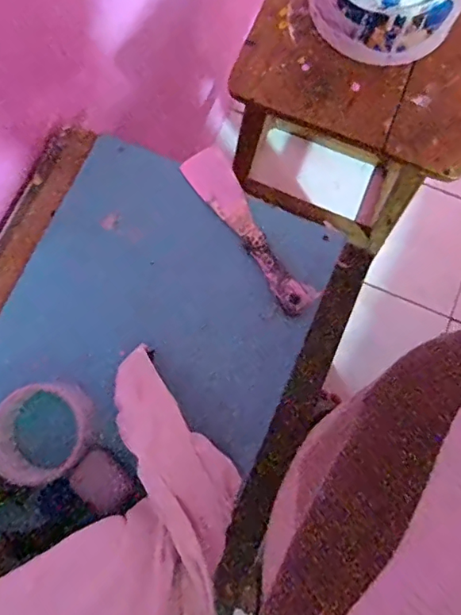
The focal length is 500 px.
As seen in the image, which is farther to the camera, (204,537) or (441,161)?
(441,161)

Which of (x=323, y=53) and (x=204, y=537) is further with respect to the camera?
(x=323, y=53)

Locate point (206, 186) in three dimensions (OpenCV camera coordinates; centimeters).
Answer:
(-2.6, -13.5, 54.0)

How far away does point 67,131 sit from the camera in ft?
1.897

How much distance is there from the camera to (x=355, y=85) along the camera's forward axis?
552mm

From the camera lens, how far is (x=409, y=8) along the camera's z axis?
453mm

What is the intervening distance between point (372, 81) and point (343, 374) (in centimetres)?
79.6

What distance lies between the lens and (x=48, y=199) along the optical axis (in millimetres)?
574

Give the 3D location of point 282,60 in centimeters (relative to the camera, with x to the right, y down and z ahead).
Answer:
(6.2, -29.4, 55.7)

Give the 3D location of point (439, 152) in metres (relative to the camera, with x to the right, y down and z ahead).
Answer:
(0.242, -0.179, 0.548)

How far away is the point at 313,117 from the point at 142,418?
371 mm

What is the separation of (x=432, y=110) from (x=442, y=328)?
2.600 feet

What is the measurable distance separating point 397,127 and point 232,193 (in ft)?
0.681

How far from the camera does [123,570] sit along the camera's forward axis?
443mm

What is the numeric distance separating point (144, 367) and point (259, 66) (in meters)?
0.366

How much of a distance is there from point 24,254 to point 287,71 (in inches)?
14.63

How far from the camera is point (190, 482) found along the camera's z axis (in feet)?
1.518

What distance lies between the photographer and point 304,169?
121.7cm

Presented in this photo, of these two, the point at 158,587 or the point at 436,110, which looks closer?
the point at 158,587

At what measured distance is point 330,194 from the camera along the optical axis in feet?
4.047

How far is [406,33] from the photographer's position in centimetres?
49.0
